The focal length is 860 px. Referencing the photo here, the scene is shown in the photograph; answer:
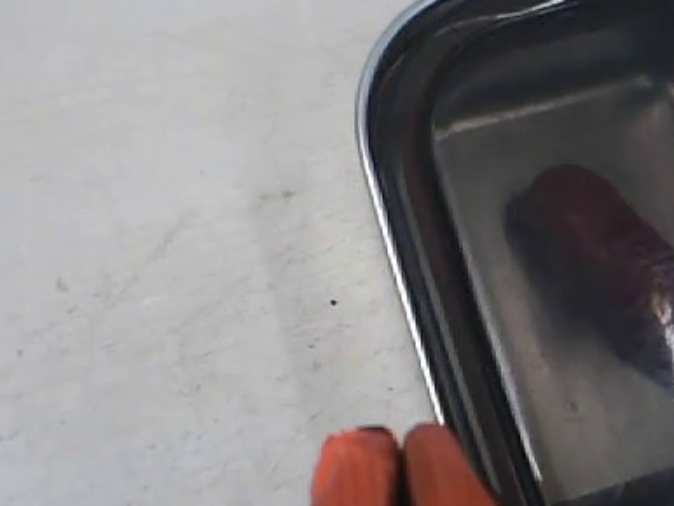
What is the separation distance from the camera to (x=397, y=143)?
19.7cm

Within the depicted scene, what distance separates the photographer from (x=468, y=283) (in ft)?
0.819

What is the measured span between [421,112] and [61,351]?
118 mm

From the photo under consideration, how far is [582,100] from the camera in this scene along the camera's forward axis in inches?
10.45

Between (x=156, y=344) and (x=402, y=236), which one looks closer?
(x=402, y=236)

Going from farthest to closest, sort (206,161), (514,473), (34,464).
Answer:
(206,161), (34,464), (514,473)

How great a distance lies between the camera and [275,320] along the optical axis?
0.807 ft

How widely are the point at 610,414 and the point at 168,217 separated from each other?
13.9 cm

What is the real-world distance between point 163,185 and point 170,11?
0.180 ft

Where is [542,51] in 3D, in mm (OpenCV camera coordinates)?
(58, -57, 241)

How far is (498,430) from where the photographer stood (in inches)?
7.14

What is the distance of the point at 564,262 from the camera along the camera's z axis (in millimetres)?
250

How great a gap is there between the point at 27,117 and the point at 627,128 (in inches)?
7.07

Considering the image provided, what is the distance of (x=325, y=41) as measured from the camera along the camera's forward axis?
26.7 cm

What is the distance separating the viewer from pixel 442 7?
0.203 meters

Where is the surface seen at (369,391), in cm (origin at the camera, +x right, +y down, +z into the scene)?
(0.9, 3.9, 24.3)

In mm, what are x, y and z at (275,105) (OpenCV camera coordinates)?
(-18, -44, 261)

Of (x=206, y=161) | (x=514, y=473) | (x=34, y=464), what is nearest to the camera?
(x=514, y=473)

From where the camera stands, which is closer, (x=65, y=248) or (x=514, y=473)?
(x=514, y=473)

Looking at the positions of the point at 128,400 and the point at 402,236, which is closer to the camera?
the point at 402,236

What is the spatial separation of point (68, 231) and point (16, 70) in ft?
0.166

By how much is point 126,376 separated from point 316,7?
12.5 centimetres

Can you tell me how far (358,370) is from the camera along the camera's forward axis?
9.62 inches
